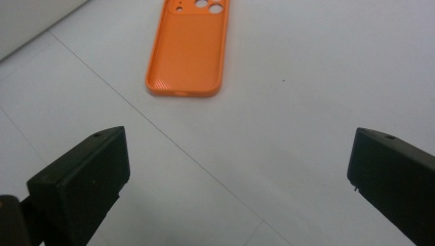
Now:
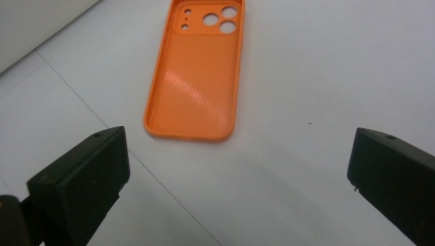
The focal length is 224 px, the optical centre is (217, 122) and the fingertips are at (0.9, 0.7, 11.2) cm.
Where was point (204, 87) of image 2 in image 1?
[196, 54]
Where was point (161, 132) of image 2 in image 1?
[160, 88]
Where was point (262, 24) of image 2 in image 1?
[244, 6]
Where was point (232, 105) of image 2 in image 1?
[219, 65]
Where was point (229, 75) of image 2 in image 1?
[216, 45]
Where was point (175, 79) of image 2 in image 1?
[171, 49]
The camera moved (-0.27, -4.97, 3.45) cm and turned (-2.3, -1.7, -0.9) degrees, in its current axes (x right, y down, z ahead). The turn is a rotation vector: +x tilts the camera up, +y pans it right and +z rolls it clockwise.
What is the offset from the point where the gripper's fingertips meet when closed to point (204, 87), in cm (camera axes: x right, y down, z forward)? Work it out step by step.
Same point in image 1: (196, 54)
Lens distortion: small
With the camera's turn undone = (196, 54) rotated by (2.3, 1.7, 0.9) degrees = (204, 44)
Parallax in y = 44 − 87 = -43 px
Pixels from centre = 44 − 122 = -78 px
Depth = (focal length × move down − pixels from centre × move ahead) ÷ parallax = (224 × (-4.97) − (-78) × 3.45) ÷ (-43) = (-1113.28 − (-269.1)) ÷ (-43) = -844.18 ÷ (-43) = 19.6 cm
Right of the camera = (x − centre x) × depth ÷ focal length = (204 − 217) × 19.6 ÷ 224 = -1.1 cm
Down from the camera = (y − centre y) × depth ÷ focal length = (87 − 122) × 19.6 ÷ 224 = -3.1 cm
From the fingertips = (right, down, depth) − fingertips = (-1.1, -3.1, 19.6) − (0.9, 0.7, 11.2) = (-2.0, -3.8, 8.4) cm
Would closing now pinch that exact spot? no
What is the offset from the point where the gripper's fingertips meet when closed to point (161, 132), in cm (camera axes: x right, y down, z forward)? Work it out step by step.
Same point in image 1: (160, 88)
Lens distortion: small
With the camera's turn undone = (160, 88) rotated by (2.3, 1.7, 0.9) degrees = (167, 78)
Parallax in y = 78 − 132 = -54 px
Pixels from centre = 78 − 122 = -44 px
Depth = (focal length × move down − pixels from centre × move ahead) ÷ parallax = (224 × (-4.97) − (-44) × 3.45) ÷ (-54) = (-1113.28 − (-151.8)) ÷ (-54) = -961.48 ÷ (-54) = 17.8 cm
Right of the camera = (x − centre x) × depth ÷ focal length = (161 − 217) × 17.8 ÷ 224 = -4.5 cm
Down from the camera = (y − centre y) × depth ÷ focal length = (132 − 122) × 17.8 ÷ 224 = 0.8 cm
From the fingertips = (right, down, depth) − fingertips = (-4.5, 0.8, 17.8) − (0.9, 0.7, 11.2) = (-5.4, 0.1, 6.6) cm
Would closing now pinch that exact spot? no
